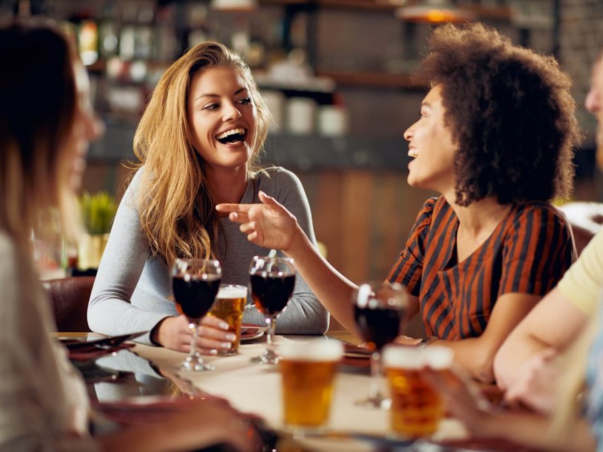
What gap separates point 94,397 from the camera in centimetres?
119

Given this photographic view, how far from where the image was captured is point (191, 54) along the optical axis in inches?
87.1

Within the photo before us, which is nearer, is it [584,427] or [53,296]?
[584,427]

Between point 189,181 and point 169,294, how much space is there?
302 mm

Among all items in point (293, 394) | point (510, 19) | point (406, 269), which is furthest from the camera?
point (510, 19)

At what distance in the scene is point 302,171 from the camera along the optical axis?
18.5 feet

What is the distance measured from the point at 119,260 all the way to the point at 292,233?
427mm

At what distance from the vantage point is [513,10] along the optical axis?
6526 mm

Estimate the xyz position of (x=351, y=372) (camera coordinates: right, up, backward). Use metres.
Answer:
(0.08, -0.24, -1.34)

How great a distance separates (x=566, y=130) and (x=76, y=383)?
1149 millimetres

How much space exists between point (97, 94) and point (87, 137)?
15.4 feet

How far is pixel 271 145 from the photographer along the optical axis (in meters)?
5.42

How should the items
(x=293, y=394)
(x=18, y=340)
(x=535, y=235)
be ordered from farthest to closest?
(x=535, y=235) → (x=293, y=394) → (x=18, y=340)

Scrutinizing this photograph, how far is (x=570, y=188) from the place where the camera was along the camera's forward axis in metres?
1.80

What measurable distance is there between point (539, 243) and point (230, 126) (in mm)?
935

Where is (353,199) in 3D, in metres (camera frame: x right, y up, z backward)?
(0.37, 0.19, -5.80)

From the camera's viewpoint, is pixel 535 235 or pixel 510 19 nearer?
pixel 535 235

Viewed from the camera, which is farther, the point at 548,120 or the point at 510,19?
the point at 510,19

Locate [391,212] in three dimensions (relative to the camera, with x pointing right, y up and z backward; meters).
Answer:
(0.65, 0.10, -5.90)

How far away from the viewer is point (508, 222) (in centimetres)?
166

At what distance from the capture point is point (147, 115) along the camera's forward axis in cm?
225

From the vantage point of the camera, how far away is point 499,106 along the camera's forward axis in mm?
1679

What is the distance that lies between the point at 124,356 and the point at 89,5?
466 centimetres
